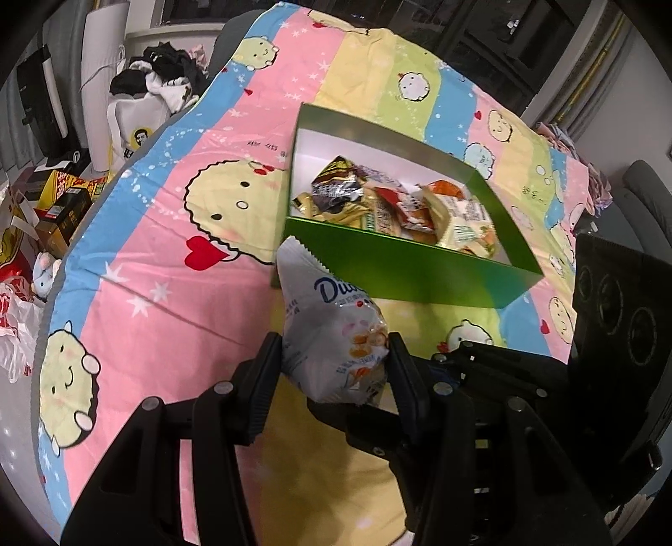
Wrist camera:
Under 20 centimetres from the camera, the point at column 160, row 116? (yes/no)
No.

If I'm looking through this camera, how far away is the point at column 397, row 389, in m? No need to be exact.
0.09 metres.

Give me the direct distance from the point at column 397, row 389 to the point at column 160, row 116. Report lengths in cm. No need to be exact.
51 centimetres.

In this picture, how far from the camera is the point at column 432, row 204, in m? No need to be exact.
0.22 metres.

